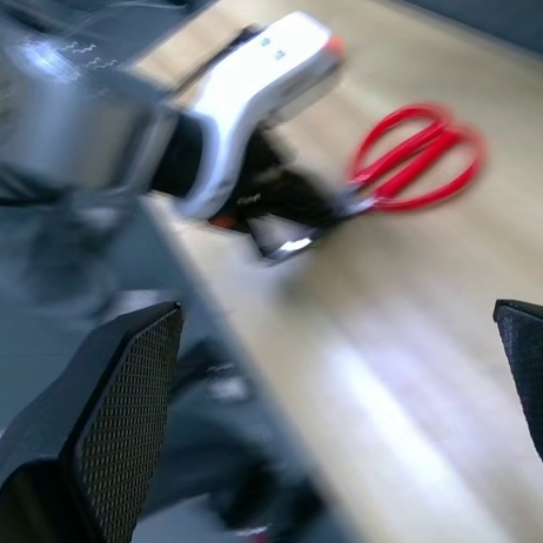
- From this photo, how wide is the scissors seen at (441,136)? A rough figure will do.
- ~10 cm.
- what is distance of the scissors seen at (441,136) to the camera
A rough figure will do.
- ~34 cm.
